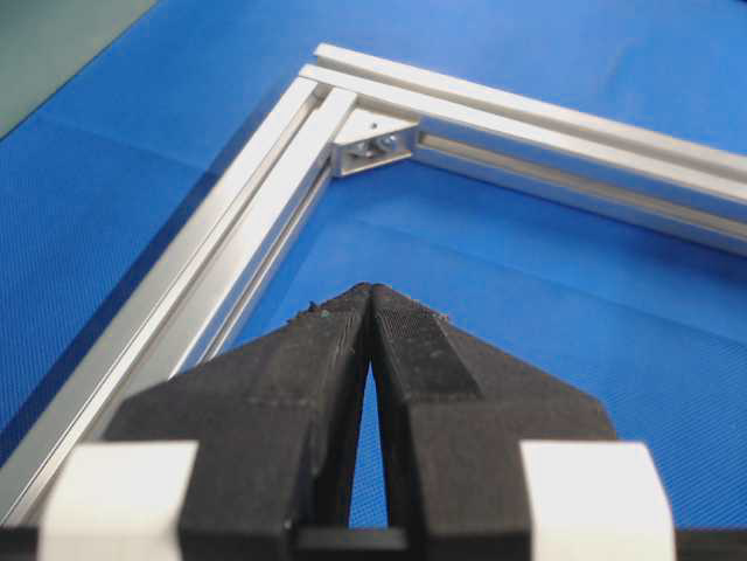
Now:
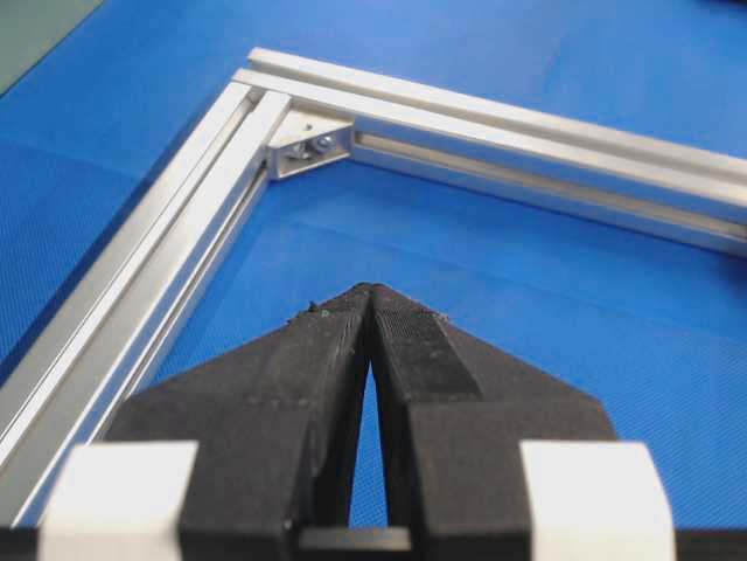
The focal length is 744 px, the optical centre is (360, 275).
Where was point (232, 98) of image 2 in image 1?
[299, 94]
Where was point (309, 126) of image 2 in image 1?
[375, 125]
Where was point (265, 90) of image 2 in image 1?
[331, 87]
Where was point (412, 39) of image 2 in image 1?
[474, 39]
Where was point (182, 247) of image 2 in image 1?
[248, 242]
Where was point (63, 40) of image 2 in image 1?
[129, 30]
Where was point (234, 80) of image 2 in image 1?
[300, 75]
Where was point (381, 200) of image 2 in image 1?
[441, 201]
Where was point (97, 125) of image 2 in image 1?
[162, 116]
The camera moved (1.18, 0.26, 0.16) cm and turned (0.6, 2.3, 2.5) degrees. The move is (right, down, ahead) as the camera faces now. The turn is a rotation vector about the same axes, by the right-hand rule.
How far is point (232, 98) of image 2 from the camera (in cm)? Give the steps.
Match in image 1: (299, 94)
Lens distortion: small
With the camera's turn undone = (299, 94) rotated by (-0.6, -2.3, -2.5) degrees = (261, 105)
Disparity in x = 261 - 232 = 29 px
Pixels from centre = 261 - 360 = -99 px
Depth = (focal length * move right - pixels from centre * move ahead) / disparity = (744 * 1.18 - (-99) * 0.16) / 29 = (877.92 - (-15.84)) / 29 = 893.76 / 29 = 30.8 cm
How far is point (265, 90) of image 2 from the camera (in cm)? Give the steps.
Match in image 1: (331, 87)
Lens distortion: small
With the camera's turn undone = (331, 87) rotated by (-0.6, -2.3, -2.5) degrees = (293, 97)
Disparity in x = 293 - 265 = 28 px
Pixels from centre = 293 - 360 = -67 px
Depth = (focal length * move right - pixels from centre * move ahead) / disparity = (744 * 1.18 - (-67) * 0.16) / 28 = (877.92 - (-10.72)) / 28 = 888.64 / 28 = 31.7 cm
